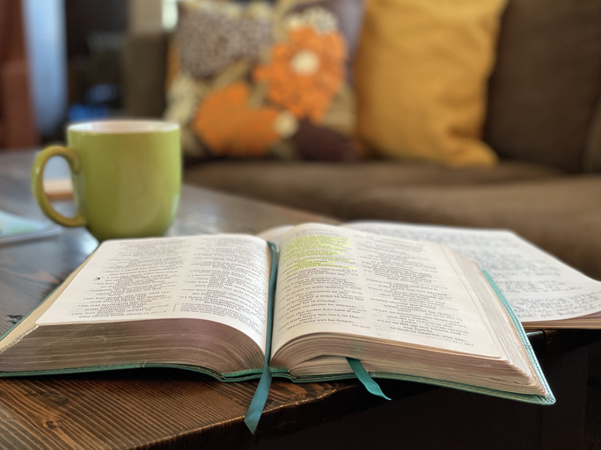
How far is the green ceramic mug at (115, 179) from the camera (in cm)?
68.6
